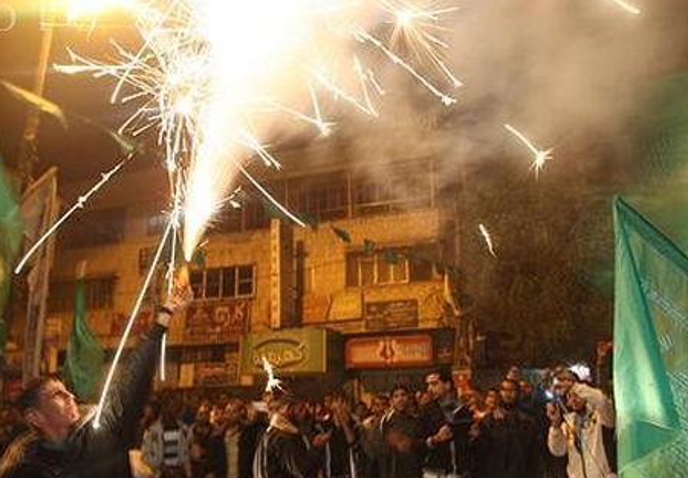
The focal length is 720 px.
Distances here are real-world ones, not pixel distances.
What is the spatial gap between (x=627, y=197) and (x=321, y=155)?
3.92 meters

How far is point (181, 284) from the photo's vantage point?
2.60 m

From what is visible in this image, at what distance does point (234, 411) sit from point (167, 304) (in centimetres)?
367

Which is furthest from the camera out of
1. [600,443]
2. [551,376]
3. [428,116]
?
[428,116]

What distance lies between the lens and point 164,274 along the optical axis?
6.36 metres

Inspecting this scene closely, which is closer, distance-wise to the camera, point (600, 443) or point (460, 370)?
point (600, 443)

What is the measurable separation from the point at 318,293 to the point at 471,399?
5061 mm

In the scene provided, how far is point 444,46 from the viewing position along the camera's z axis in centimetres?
571

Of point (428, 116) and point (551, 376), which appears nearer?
point (551, 376)

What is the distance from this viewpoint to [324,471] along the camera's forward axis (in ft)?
18.6

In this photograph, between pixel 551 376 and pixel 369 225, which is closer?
pixel 551 376

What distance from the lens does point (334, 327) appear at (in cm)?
1023

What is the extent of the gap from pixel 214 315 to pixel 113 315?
153 cm

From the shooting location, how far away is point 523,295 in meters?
8.88

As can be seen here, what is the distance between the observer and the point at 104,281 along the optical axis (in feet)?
32.6

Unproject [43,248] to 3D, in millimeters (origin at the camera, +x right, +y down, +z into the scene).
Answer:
(-2699, 84, 6485)

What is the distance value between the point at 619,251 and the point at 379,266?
24.8 ft

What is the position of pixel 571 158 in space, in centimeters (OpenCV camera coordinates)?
(235, -84, 745)

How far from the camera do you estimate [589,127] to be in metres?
6.63

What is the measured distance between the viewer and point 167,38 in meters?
4.50

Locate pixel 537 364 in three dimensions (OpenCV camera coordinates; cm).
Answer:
(241, 156, 888)

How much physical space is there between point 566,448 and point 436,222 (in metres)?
4.56

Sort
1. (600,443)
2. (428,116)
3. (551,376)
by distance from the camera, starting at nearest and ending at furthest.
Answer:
(600,443) → (551,376) → (428,116)
